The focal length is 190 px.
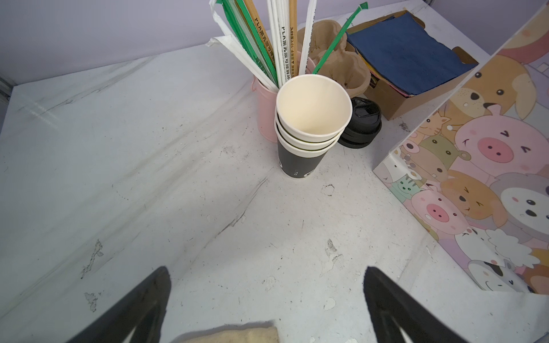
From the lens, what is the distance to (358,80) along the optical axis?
365mm

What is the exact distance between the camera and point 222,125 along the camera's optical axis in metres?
0.385

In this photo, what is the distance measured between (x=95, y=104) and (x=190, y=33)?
269 millimetres

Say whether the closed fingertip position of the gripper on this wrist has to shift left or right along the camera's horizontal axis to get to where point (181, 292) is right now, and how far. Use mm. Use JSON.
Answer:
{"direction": "left", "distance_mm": 121}

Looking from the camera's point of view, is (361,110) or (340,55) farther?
(340,55)

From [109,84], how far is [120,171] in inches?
8.84

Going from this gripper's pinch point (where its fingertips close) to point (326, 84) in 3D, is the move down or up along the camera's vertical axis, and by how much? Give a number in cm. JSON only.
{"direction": "up", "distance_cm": 14.9}

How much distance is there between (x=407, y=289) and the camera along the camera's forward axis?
269 millimetres

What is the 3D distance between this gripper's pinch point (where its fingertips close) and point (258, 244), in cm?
20.5

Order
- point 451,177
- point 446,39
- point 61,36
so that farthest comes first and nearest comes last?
point 446,39
point 61,36
point 451,177

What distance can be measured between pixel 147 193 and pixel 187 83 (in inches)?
9.66

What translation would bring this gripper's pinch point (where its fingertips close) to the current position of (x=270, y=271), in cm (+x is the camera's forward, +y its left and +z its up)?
(18.1, 0.0, -8.7)

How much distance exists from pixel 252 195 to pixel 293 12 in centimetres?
25.9

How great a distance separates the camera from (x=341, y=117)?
23.1 cm

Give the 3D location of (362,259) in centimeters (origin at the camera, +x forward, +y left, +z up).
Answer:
(28.5, -13.6, -12.5)

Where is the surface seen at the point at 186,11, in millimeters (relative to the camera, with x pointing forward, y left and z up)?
(452, 196, 346)

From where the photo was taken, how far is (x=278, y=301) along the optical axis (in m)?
0.261

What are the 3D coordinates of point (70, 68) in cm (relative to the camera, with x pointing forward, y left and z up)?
(46.1, 48.1, 22.7)

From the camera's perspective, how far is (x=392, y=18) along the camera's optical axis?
0.463m

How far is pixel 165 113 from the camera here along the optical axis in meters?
0.396

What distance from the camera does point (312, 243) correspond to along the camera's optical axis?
0.962 feet

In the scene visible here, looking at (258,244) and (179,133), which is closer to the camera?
(258,244)

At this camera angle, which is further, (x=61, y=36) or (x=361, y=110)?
(x=61, y=36)

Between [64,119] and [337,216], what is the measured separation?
55.5 cm

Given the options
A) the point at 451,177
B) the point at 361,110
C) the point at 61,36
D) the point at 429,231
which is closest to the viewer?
the point at 451,177

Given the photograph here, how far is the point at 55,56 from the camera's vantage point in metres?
0.434

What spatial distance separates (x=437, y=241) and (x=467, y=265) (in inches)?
1.52
